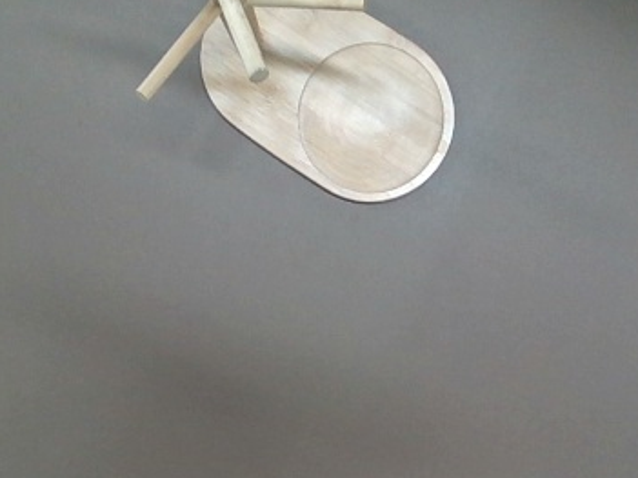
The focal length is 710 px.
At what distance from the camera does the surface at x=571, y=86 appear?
596 millimetres.
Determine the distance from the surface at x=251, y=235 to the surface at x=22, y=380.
238 millimetres.
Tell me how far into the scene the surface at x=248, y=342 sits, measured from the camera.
603 millimetres.
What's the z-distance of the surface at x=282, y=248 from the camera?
600 millimetres.
